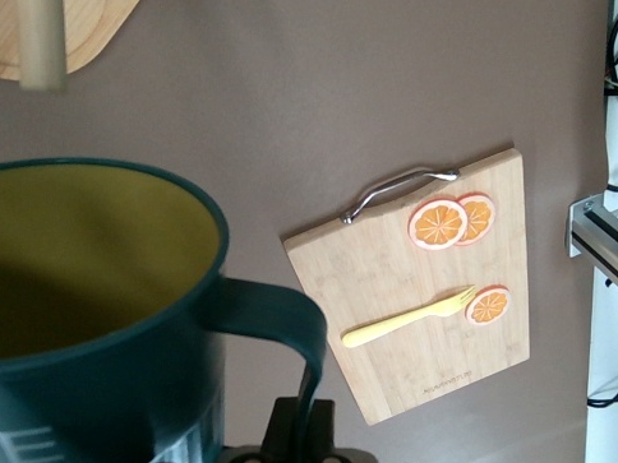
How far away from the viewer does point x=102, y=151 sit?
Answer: about 38.6 cm
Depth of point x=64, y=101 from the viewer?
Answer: about 36.0 cm
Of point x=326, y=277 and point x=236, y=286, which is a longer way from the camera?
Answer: point x=326, y=277
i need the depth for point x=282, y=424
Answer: about 14.2 cm
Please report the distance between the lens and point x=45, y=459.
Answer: about 9.6 cm
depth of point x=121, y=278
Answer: about 16.3 cm
